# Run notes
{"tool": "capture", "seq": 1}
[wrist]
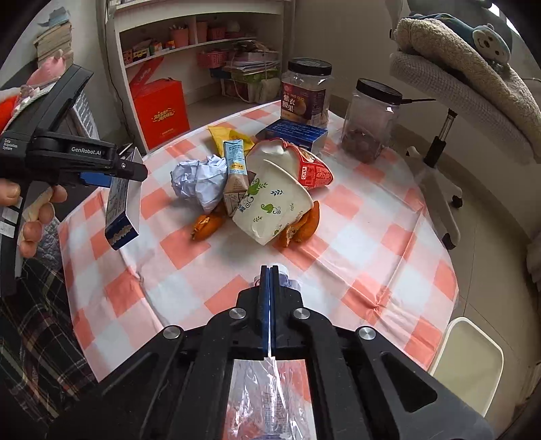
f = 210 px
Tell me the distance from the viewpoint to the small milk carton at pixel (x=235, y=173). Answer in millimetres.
265 mm.
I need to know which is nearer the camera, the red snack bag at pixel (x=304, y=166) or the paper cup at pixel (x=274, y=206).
The paper cup.
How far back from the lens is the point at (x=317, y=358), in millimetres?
56 mm.
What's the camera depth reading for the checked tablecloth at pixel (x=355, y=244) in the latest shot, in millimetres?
271 mm.
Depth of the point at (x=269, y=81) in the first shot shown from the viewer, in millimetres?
1089 mm.
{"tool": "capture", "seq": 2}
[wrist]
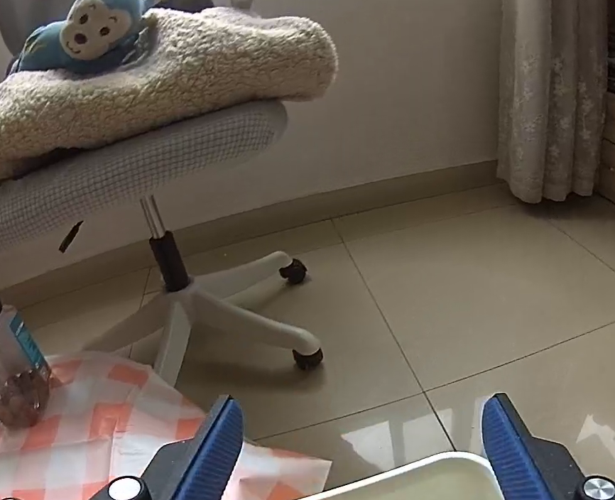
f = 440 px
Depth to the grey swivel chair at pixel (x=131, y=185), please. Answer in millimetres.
496 mm.
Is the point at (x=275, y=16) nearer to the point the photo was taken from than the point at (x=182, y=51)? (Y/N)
N.
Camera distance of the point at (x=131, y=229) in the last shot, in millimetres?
1305 mm.
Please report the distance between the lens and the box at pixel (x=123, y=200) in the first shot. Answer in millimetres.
170 mm.
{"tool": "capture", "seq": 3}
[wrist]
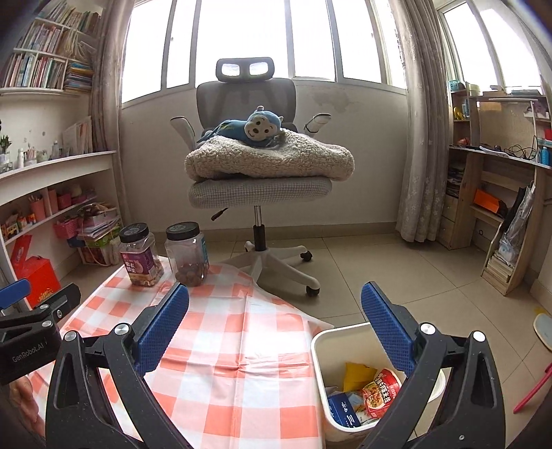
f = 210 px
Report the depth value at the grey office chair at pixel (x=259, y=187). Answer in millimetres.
599 mm.
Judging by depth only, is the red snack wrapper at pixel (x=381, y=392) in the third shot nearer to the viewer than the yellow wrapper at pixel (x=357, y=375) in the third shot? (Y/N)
Y.
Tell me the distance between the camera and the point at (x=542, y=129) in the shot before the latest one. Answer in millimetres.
1053 mm.
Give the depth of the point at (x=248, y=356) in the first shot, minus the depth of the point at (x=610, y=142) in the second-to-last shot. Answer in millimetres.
-1030 mm.
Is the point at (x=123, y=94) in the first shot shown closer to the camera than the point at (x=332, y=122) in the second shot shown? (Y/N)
Y.
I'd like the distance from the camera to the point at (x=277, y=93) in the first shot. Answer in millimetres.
1228 mm.
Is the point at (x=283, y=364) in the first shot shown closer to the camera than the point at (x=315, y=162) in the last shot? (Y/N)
Y.
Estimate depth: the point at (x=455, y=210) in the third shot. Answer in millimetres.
1048 mm.
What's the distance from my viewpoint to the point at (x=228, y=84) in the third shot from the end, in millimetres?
1208 mm.
